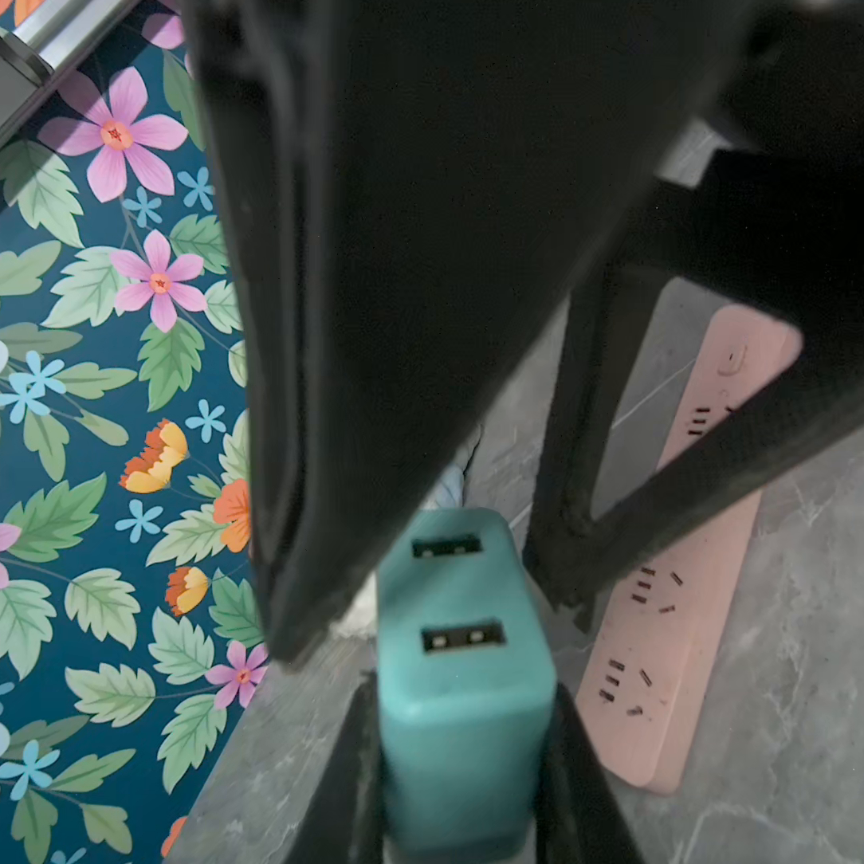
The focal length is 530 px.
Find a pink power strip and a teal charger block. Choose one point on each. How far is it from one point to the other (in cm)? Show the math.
Pink power strip: at (640, 695), depth ≈ 22.9 cm
Teal charger block: at (465, 658), depth ≈ 8.7 cm
Difference across the image ≈ 10.6 cm
Depth difference = 22.9 − 8.7 = 14.2 cm
Distance = √(difference across the image² + depth difference²) = √(10.6² + 14.2²) = 17.7 cm
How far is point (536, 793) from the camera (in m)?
0.088
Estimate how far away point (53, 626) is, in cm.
41.6
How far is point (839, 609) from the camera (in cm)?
22.0
